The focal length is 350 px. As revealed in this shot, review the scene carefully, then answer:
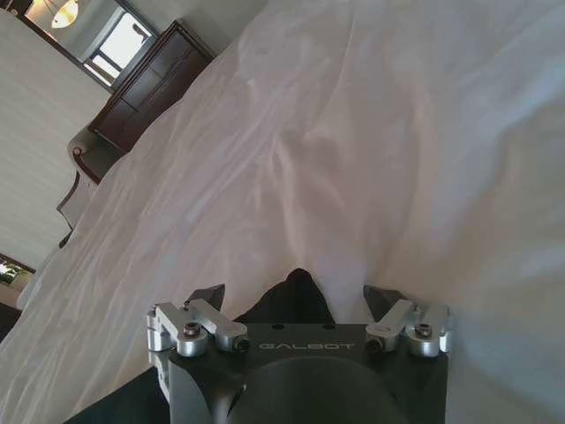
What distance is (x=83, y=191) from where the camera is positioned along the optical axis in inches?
137.98

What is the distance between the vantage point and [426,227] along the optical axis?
0.186 metres

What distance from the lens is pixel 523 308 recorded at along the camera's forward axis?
13.4cm

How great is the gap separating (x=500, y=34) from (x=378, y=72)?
9.2 cm

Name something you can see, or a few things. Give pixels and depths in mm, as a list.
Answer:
- T-shirt [297,297]: 216 mm

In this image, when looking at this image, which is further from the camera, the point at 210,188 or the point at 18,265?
the point at 18,265

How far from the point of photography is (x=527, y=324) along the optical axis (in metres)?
0.130

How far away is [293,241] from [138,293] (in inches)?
9.83

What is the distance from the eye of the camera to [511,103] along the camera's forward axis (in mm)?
196

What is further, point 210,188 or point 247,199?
point 210,188

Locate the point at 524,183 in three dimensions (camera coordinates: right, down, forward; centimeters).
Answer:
(11.8, -1.5, 16.5)

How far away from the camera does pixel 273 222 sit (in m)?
0.302

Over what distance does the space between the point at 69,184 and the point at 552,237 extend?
4162 mm

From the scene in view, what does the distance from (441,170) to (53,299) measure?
82.3 centimetres

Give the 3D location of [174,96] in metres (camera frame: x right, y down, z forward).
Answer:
(-0.866, -0.982, 2.853)

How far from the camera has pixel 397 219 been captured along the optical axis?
0.202 meters

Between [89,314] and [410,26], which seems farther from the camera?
[89,314]

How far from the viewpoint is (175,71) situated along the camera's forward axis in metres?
2.763
